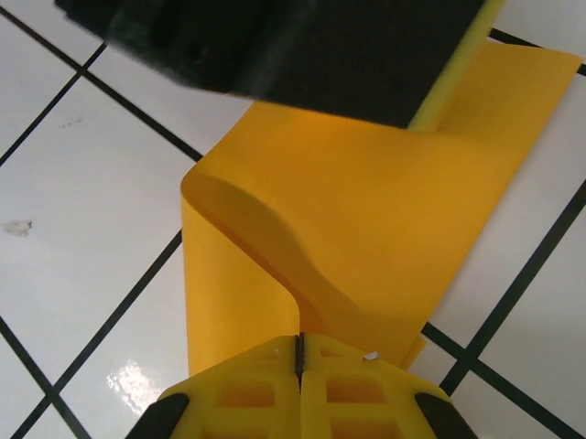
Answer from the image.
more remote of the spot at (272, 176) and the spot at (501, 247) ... the spot at (272, 176)
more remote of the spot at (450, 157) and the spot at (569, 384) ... the spot at (450, 157)
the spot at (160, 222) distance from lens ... 0.139 meters
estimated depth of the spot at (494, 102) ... 0.120 meters
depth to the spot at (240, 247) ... 0.126 meters
